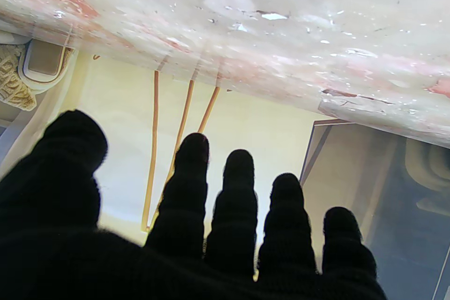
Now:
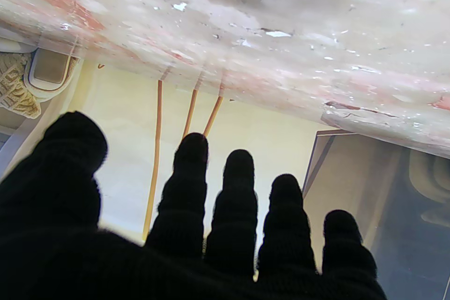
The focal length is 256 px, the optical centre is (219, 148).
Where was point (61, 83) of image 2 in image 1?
[56, 75]
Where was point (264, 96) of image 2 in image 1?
[261, 85]
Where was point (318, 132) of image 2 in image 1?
[315, 122]
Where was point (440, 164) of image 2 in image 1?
[436, 152]
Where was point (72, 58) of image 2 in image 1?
[67, 49]
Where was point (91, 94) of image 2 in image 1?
[87, 86]
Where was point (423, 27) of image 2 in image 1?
[419, 5]
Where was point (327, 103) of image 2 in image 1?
[323, 91]
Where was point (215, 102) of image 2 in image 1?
[212, 92]
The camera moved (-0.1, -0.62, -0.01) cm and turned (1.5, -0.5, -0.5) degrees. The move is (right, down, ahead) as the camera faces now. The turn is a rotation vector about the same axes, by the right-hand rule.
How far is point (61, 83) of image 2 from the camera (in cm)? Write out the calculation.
Same point in image 1: (56, 75)
Lens distortion: small
With the camera's turn undone = (56, 75) rotated by (-1.5, 0.5, 0.5) degrees = (61, 81)
Shift in y = 81 - 83 = -2 px, too small to triangulate
Depth ≈ 67.1 cm
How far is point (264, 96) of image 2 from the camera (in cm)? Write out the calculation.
Same point in image 1: (261, 85)
Lens distortion: small
With the camera's turn undone = (261, 85) rotated by (-1.5, 0.5, 0.5) degrees = (264, 92)
Shift in y = 92 - 96 = -4 px, too small to triangulate
Depth ≈ 43.4 cm
